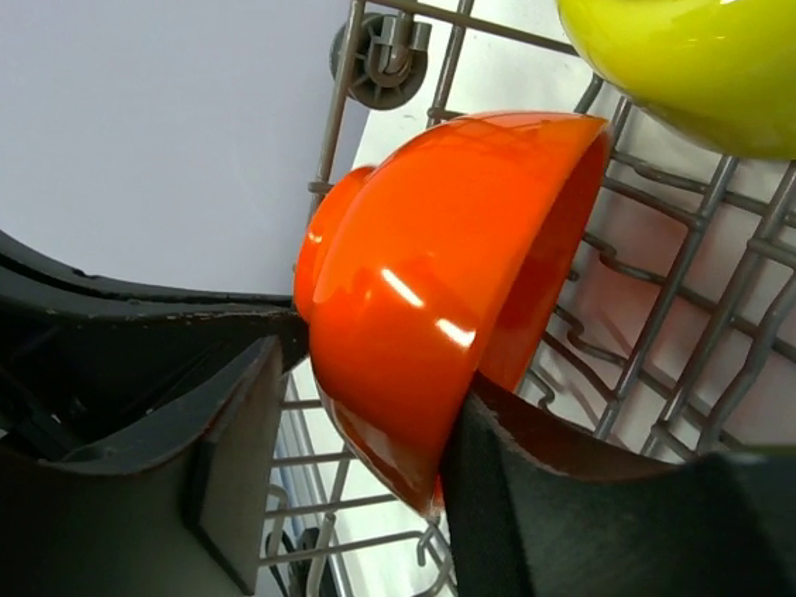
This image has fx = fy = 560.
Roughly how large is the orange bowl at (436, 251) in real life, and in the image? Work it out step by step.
Actual span ~ 7.9 cm
Opposite edges: (353, 447), (497, 113)
Apparent span = sqrt((497 - 353)**2 + (447 - 113)**2) = 364 px
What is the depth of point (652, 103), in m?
0.12
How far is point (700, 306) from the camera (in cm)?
14.8
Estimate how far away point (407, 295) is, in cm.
10.4
